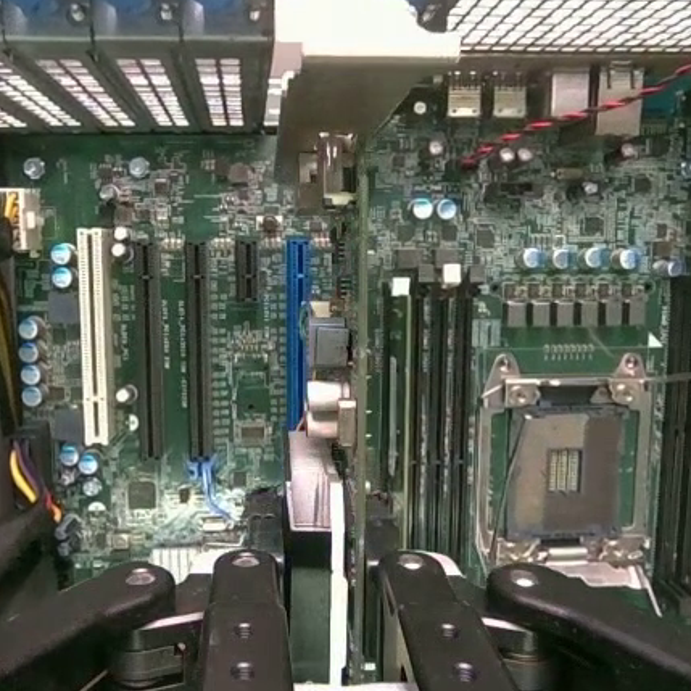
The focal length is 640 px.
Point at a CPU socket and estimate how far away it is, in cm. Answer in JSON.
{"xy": [567, 472], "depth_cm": 27.3}
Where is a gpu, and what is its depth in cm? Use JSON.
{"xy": [314, 490], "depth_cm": 13.4}
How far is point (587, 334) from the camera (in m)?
0.27
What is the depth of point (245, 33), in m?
0.15
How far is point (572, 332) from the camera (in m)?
0.27
